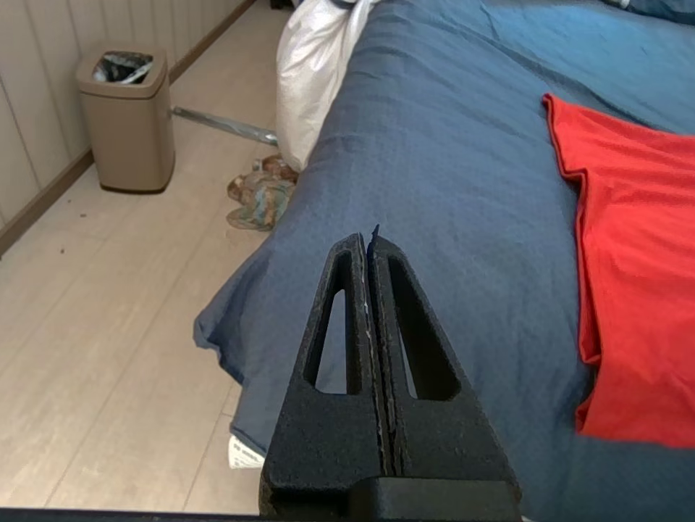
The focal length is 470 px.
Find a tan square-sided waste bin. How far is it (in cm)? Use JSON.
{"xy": [126, 120], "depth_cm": 98.6}
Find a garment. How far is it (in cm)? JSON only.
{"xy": [677, 269], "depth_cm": 37.1}
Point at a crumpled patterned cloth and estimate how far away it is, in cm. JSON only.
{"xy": [261, 196], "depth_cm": 112.1}
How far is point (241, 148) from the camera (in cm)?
127.1
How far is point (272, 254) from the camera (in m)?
0.350
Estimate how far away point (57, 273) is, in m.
0.916
